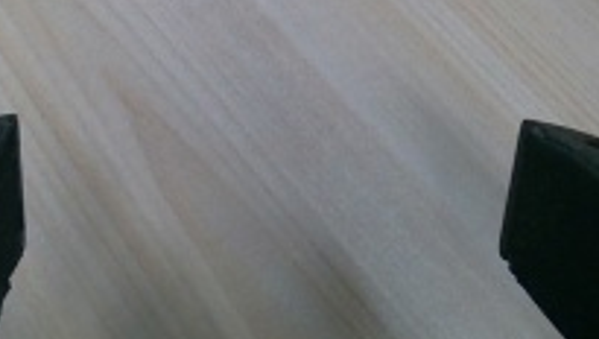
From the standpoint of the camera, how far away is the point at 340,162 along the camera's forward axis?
0.470 feet

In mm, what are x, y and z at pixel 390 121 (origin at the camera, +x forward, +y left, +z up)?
(149, -20, 11)

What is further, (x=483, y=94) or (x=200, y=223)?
(x=483, y=94)

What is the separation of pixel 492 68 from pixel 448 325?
0.061m

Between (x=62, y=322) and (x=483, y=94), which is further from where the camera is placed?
(x=483, y=94)

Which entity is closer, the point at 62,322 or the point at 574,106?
the point at 62,322

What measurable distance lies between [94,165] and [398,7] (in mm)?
82

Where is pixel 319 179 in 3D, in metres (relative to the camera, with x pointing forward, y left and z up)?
(0.141, -0.004, -0.002)

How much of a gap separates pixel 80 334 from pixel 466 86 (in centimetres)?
10.2

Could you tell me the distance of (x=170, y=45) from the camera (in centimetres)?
14.2

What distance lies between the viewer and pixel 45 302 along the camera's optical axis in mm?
121

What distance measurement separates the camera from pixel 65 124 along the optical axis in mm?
131

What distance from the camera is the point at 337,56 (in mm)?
150

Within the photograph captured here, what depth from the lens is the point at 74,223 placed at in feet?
0.415

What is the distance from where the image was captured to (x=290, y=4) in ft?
0.497

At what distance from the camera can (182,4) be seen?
0.145 metres

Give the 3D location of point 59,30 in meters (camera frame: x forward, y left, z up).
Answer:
(0.136, 0.054, 0.031)

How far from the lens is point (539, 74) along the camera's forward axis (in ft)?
0.528

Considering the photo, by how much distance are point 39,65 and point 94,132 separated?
0.020 meters

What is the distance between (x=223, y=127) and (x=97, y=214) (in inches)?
1.30
